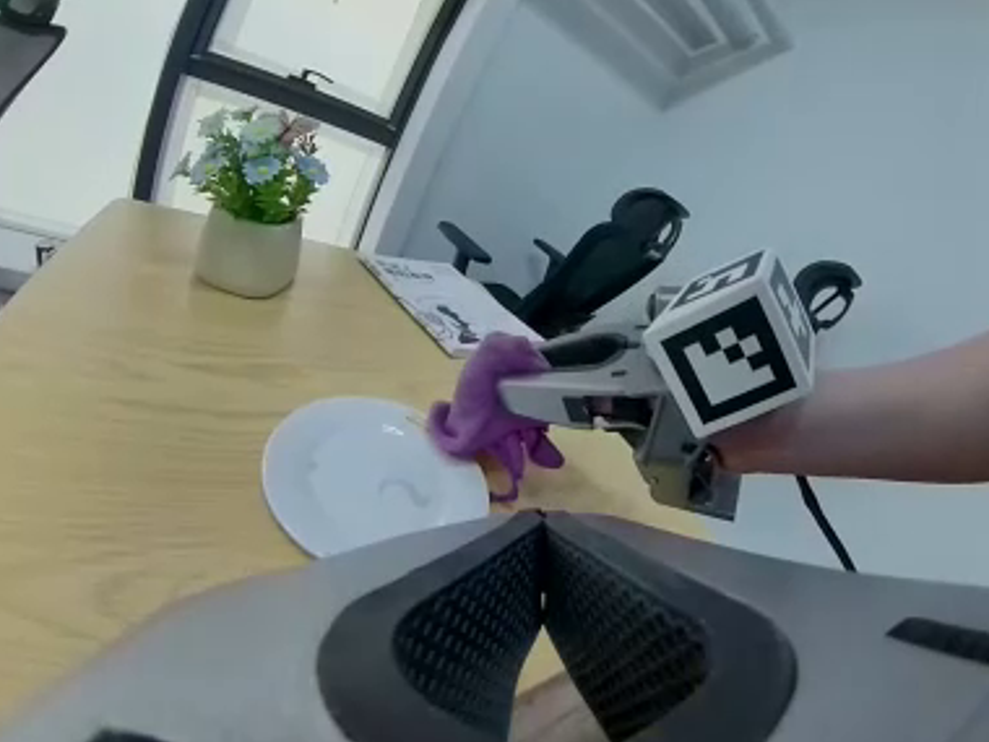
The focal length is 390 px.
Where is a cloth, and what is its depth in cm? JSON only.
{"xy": [472, 425], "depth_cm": 27.5}
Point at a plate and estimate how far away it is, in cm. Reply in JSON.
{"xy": [350, 472], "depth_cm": 23.9}
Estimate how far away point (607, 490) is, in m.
0.357
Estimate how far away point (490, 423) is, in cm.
27.3
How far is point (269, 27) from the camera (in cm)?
110.5
